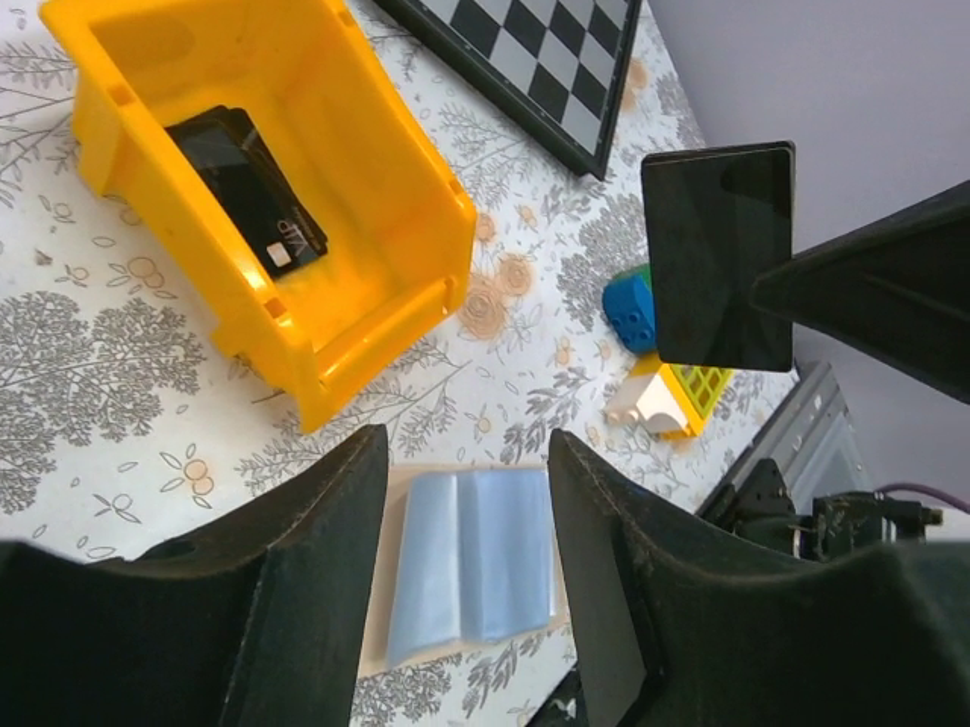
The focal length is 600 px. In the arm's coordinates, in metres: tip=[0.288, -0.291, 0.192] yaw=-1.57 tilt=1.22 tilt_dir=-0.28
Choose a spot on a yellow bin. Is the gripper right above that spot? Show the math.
Yellow bin: pixel (388, 218)
Where the gripper would land: (247, 477)
Error right in the picture ≈ 0.051 m
Error up in the picture ≈ 0.138 m
Picture right, in the arm's axes = (cos(yaw), sin(yaw)) = (cos(-1.57), sin(-1.57)) = (0.001, -1.000)
Picture up, in the arm's axes = (-sin(yaw), cos(yaw)) = (1.000, 0.001)
Move = error right × picture right + error up × picture up = 0.051 × (0.001, -1.000) + 0.138 × (1.000, 0.001) = (0.138, -0.051) m
New position = tip + move = (0.288, -0.291) + (0.138, -0.051) = (0.426, -0.342) m
Length of the move = √(0.138² + (-0.051)²) = 0.147 m
Lined up (within 0.02 m)? 0.147 ≥ 0.02, so no
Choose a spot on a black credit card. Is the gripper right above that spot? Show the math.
Black credit card: pixel (220, 143)
Where the gripper would land: (247, 477)
Error right in the picture ≈ -0.034 m
Error up in the picture ≈ 0.161 m
Picture right, in the arm's axes = (cos(yaw), sin(yaw)) = (cos(-1.57), sin(-1.57)) = (0.001, -1.000)
Picture up, in the arm's axes = (-sin(yaw), cos(yaw)) = (1.000, 0.001)
Move = error right × picture right + error up × picture up = -0.034 × (0.001, -1.000) + 0.161 × (1.000, 0.001) = (0.161, 0.034) m
New position = tip + move = (0.288, -0.291) + (0.161, 0.034) = (0.449, -0.257) m
Length of the move = √(0.161² + 0.034²) = 0.165 m
Lined up (within 0.02 m)? 0.165 ≥ 0.02, so no
